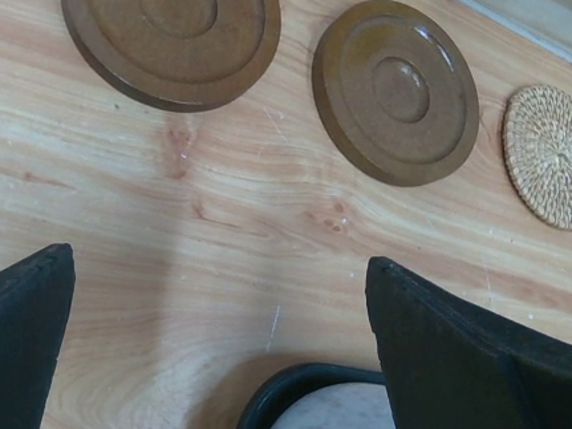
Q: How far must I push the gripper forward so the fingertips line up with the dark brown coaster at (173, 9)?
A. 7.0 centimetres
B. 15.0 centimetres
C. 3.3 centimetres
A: B. 15.0 centimetres
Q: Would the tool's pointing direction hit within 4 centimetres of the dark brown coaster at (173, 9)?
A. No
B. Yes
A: B. Yes
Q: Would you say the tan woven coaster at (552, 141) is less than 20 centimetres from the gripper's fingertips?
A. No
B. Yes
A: A. No
